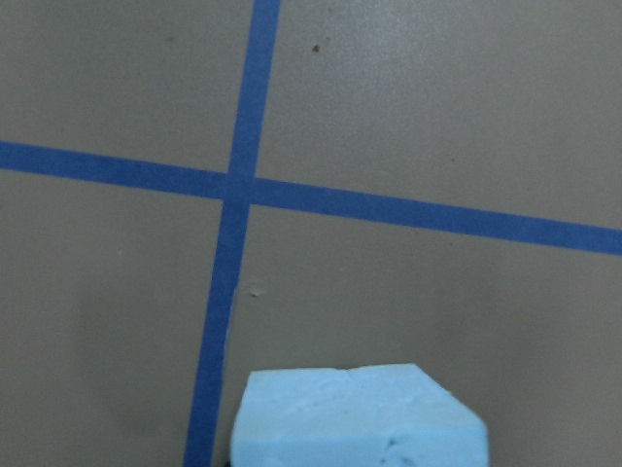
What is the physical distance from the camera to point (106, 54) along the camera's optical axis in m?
0.165

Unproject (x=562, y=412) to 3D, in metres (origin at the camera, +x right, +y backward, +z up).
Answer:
(0.096, -0.172, -0.069)

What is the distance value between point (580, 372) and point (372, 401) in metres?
0.097

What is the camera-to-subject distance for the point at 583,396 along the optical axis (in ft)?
0.565

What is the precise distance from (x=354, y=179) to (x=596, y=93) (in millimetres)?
102

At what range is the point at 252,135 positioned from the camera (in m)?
0.167

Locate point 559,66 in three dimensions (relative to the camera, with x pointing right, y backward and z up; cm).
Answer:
(9.7, -17.6, 6.5)

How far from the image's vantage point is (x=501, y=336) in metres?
0.171

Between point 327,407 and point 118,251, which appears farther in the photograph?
point 118,251

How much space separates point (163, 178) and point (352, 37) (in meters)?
0.089

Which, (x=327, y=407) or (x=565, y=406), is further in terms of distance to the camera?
(x=565, y=406)

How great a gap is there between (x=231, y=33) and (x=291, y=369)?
0.417ft

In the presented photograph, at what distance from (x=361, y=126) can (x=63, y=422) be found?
153 mm

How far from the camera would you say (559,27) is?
0.176m

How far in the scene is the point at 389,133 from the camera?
0.559ft

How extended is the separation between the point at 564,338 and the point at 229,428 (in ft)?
0.430

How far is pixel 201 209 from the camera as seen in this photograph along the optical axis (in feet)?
0.542

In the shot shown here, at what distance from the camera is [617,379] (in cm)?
17.3

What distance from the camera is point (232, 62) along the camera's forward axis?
168 mm

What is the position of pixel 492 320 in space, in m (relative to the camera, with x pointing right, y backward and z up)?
(0.069, -0.171, -0.034)

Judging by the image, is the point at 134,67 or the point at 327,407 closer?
the point at 327,407
